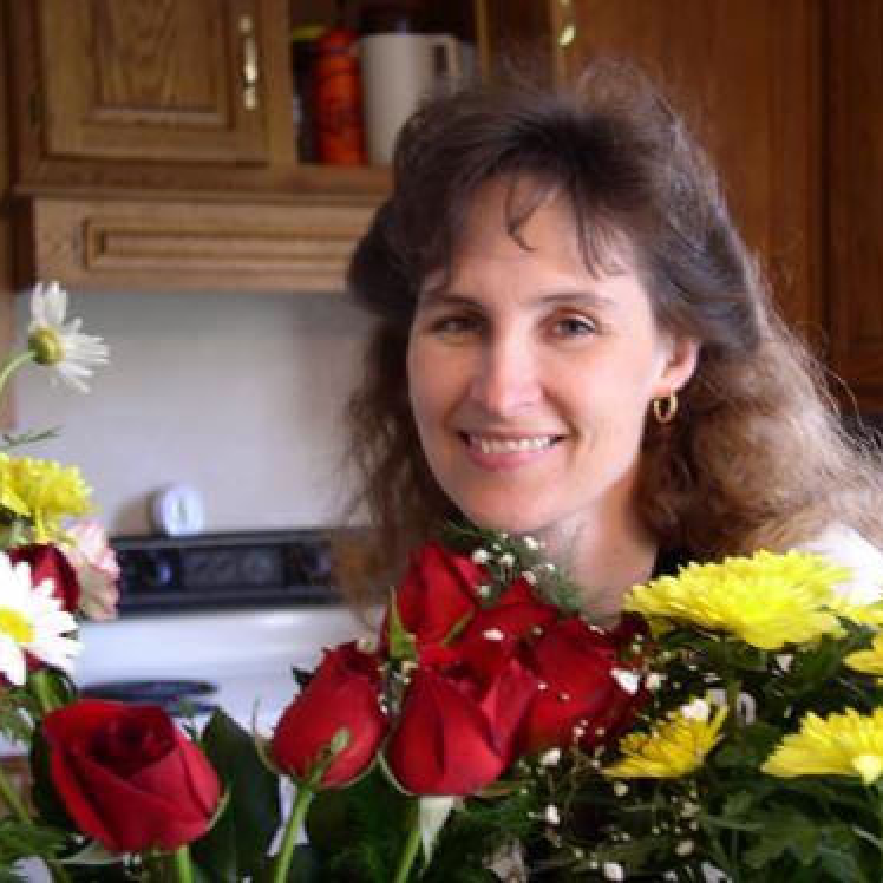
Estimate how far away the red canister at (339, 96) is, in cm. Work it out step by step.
Endpoints: (333, 27), (341, 166)
Physical size ~ 23.6 cm
Apparent size = sqrt((341 - 333)**2 + (166 - 27)**2) = 139 px
Focal length ~ 1480 px
Distance from the camera = focal length * physical size / apparent size = 1480 * 23.6 / 139 = 251.3 cm
